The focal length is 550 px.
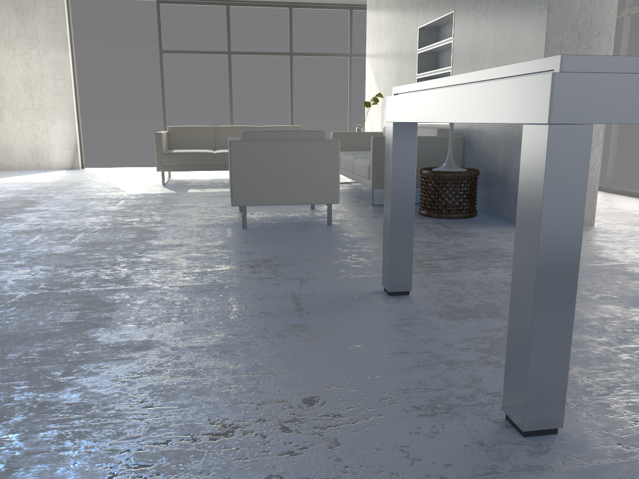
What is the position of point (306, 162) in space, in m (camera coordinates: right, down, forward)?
(-0.09, -0.52, 3.75)

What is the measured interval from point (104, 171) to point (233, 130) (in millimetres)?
2386

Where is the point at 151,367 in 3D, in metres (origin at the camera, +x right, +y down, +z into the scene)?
(-0.51, 0.38, 1.66)

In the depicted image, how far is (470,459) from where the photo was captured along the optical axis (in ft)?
3.96

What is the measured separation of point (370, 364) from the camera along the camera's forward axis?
5.51ft

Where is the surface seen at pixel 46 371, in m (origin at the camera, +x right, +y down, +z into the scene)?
(-0.81, 0.39, 1.63)

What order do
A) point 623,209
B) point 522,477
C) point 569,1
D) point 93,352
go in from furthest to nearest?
point 623,209 → point 569,1 → point 93,352 → point 522,477

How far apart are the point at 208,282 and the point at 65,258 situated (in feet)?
3.16

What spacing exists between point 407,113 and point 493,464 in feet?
4.08

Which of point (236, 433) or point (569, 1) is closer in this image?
point (236, 433)

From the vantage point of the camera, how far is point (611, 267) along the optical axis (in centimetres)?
277

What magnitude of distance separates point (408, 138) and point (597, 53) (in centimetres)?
219

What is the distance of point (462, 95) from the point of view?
1.54 meters

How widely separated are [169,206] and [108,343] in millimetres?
3031

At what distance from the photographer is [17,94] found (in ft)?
26.4

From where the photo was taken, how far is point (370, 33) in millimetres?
7651

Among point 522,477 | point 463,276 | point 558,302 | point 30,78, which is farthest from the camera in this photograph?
point 30,78

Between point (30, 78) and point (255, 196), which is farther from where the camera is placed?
point (30, 78)

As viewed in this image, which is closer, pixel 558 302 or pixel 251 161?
pixel 558 302

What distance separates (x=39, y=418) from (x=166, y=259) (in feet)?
5.32

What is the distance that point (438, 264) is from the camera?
9.30 feet

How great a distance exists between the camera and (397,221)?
226cm

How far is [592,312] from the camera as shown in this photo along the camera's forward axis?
7.00 ft
